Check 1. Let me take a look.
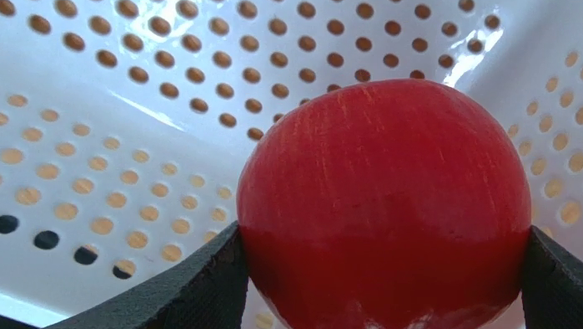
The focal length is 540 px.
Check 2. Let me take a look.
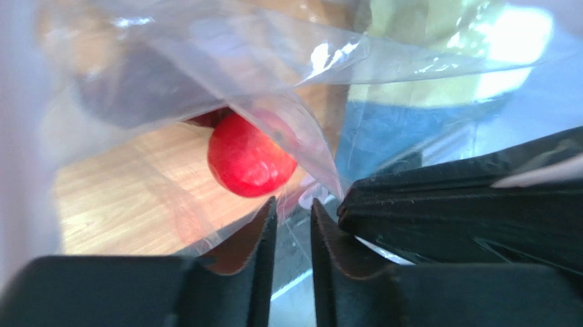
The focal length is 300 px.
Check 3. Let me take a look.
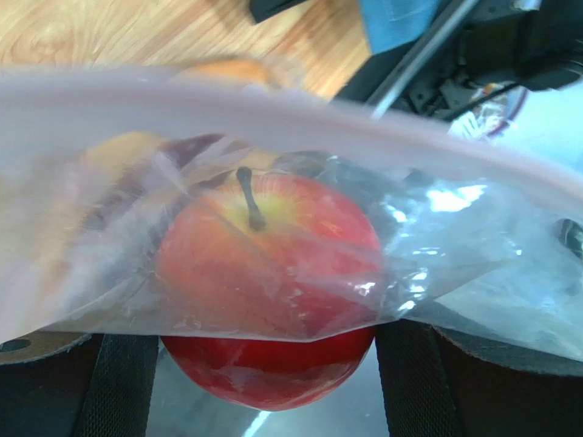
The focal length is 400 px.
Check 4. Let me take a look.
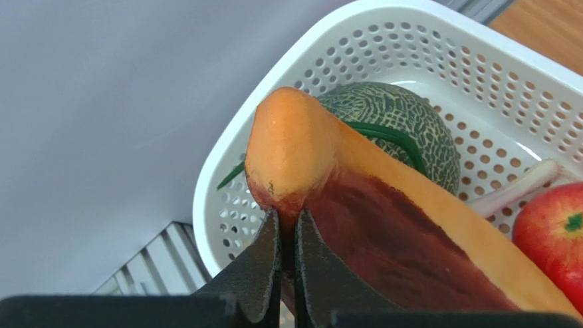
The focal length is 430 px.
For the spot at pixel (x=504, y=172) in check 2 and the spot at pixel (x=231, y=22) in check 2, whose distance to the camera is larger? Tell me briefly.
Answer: The farther one is the spot at pixel (x=231, y=22) in check 2.
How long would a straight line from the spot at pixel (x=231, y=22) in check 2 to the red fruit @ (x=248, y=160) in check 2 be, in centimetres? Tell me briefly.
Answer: I'd say 15.7cm.
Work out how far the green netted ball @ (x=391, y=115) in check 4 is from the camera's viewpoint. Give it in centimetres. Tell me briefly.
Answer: The depth is 24.3cm.
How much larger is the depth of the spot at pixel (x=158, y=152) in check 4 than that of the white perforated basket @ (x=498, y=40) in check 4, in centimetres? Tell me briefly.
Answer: Depth difference is 9.0cm.
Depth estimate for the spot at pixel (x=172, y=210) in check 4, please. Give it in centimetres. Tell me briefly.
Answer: Looks like 42.3cm.
